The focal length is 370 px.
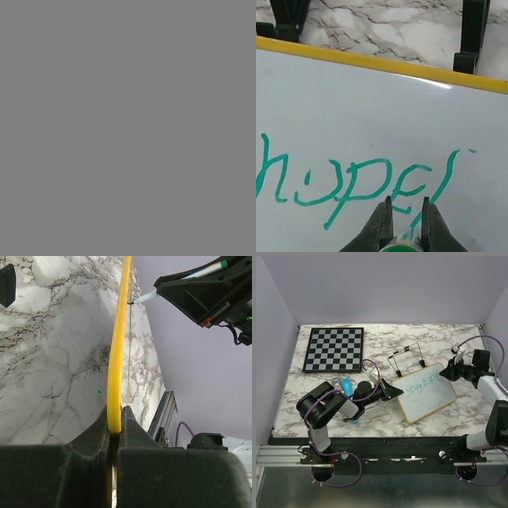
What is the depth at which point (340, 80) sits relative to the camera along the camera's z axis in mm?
179

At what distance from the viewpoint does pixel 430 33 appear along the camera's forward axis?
28.0cm

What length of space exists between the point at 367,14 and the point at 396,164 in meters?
0.159

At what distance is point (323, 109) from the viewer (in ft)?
0.603

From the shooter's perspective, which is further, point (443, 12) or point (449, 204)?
point (443, 12)

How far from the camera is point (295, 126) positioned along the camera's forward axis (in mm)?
189

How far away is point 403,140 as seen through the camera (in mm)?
177

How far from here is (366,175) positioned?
18.4 centimetres

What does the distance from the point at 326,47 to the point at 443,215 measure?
17.8cm

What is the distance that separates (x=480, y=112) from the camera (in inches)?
6.50

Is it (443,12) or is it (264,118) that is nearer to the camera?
(264,118)

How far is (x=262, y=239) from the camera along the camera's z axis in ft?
0.667

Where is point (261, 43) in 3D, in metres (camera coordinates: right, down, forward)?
(-0.056, -0.038, 0.186)

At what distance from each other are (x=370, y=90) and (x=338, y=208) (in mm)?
63

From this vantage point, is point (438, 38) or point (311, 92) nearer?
point (311, 92)

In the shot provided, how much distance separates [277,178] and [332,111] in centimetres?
4.7

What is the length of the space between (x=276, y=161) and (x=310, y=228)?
3.9 centimetres

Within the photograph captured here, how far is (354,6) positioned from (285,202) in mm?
173

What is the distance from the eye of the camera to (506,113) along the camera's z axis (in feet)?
0.531

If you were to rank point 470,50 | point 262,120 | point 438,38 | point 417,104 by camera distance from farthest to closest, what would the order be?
point 438,38, point 470,50, point 262,120, point 417,104

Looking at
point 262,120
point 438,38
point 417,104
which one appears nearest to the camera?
point 417,104

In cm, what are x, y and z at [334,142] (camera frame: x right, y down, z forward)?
(-2.3, 0.8, 18.5)

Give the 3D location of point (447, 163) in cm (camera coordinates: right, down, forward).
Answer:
(3.1, 1.8, 17.3)
